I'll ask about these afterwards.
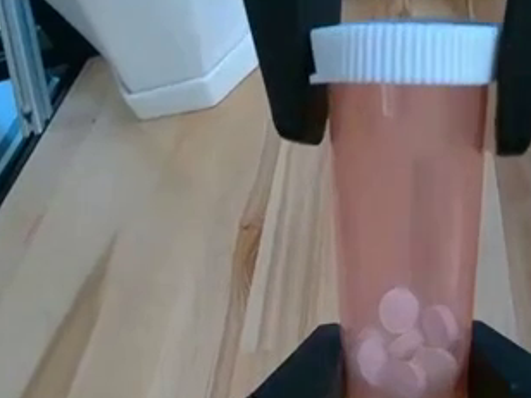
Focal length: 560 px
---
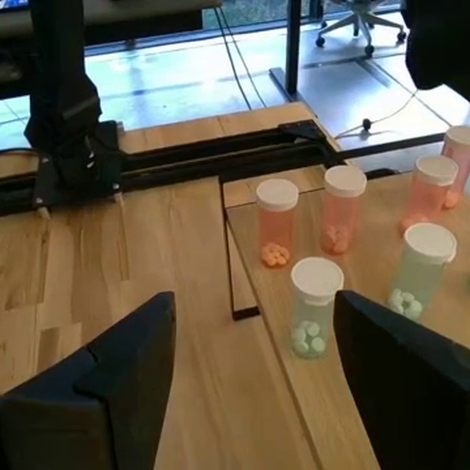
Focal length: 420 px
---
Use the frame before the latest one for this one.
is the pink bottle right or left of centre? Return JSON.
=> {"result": "right"}
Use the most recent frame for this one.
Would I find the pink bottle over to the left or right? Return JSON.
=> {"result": "right"}
